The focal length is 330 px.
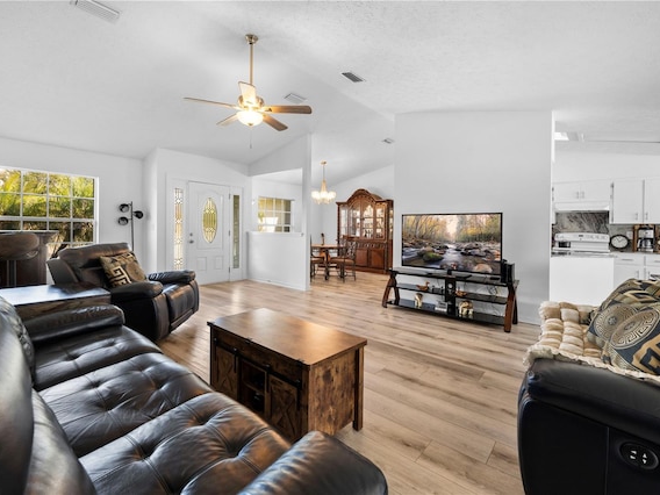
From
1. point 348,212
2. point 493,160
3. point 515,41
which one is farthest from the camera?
point 348,212

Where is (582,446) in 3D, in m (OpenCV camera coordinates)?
(0.86, 0.68, 1.15)

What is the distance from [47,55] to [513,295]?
18.4 feet

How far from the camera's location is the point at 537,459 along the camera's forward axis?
1239 millimetres

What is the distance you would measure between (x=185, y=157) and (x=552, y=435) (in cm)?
640

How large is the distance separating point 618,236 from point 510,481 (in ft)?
19.9

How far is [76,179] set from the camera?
18.0 feet

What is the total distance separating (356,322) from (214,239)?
389cm

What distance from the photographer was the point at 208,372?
99.7 inches

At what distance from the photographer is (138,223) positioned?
6.13 m

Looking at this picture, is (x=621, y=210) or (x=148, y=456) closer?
(x=148, y=456)

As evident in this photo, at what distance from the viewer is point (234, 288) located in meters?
6.04

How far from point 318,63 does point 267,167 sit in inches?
129

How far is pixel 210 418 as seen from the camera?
1.17 m

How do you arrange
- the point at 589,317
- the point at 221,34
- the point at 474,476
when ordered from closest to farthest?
1. the point at 474,476
2. the point at 589,317
3. the point at 221,34

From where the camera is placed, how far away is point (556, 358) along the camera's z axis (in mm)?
1280

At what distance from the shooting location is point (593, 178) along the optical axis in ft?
19.2

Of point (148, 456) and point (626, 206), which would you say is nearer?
point (148, 456)

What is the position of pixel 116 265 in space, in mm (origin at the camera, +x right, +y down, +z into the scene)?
(-2092, 175, 3150)

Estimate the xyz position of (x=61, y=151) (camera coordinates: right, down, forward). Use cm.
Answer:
(-438, -156, 519)

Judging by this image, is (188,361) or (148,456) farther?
(188,361)

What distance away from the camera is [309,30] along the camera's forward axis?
3047 mm

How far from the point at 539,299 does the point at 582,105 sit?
86.9 inches
